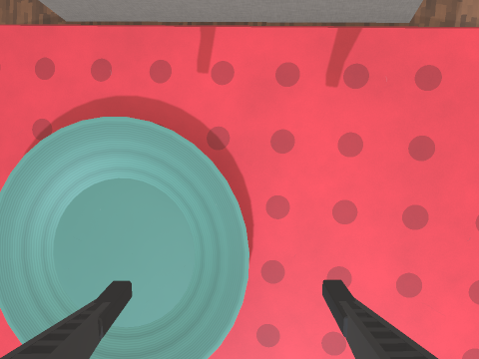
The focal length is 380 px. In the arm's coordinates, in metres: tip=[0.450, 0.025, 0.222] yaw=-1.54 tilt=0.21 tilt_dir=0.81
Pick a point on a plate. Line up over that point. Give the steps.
Plate: pixel (122, 229)
Spot straight below the gripper: (260, 249)
Gap right in the picture ~ -0.110 m
Gap up in the picture ~ 0.014 m
Picture right, in the arm's axes = (cos(yaw), sin(yaw)) = (cos(-1.54), sin(-1.54)) = (0.031, -1.000)
Picture up, in the arm's axes = (-sin(yaw), cos(yaw)) = (1.000, 0.031)
Move = gap right * picture right + gap up * picture up = -0.110 * (0.031, -1.000) + 0.014 * (1.000, 0.031) = (0.011, 0.110) m
Target = tip + move = (0.450, 0.025) + (0.011, 0.110) = (0.461, 0.135) m
Length of the move = sqrt(0.011**2 + 0.110**2) = 0.111 m
Lined up already (within 0.02 m)? 0.111 >= 0.02, so no
